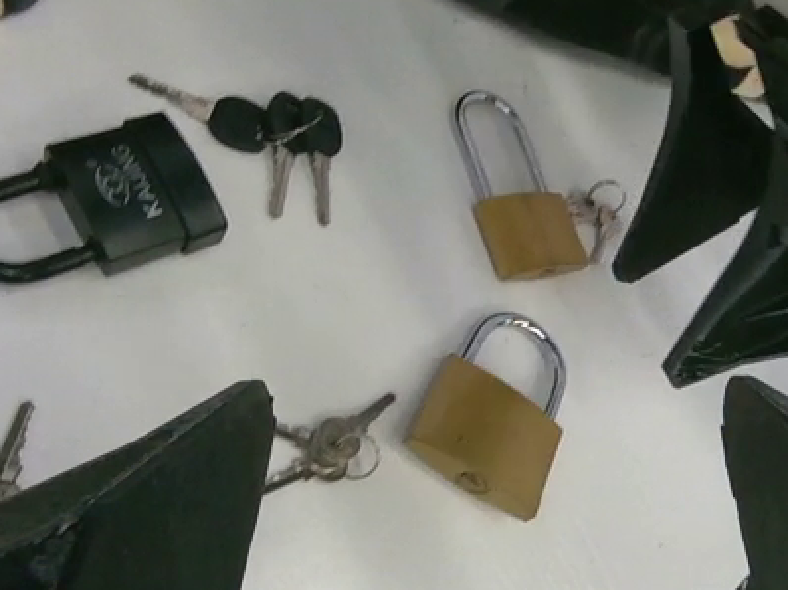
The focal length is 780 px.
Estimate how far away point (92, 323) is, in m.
0.29
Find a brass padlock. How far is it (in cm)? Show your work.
Position in the image: (480, 432)
Edges: (435, 374), (559, 436)
Size in pixels = sqrt((559 - 435)^2 + (436 - 374)^2) = 139 px
Real size ≈ 6.5 cm
Distance from the camera = focal length * real size / size in pixels = 780 * 6.5 / 139 = 36.5 cm
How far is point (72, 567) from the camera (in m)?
0.08
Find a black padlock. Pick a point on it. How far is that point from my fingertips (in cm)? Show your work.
Where the fingertips would meet: at (494, 393), depth ≈ 14.9 cm
Black padlock: at (131, 185), depth ≈ 28.9 cm
Forward = object depth - fingertip depth = 28.9 - 14.9 = 14.0 cm
Right of the fingertips ≈ -13.9 cm
Down from the fingertips ≈ -6.0 cm
Total distance = sqrt(forward^2 + right^2 + down^2) = sqrt(14.0^2 + (-13.9)^2 + (-6.0)^2) = 20.6 cm
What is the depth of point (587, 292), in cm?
43.5
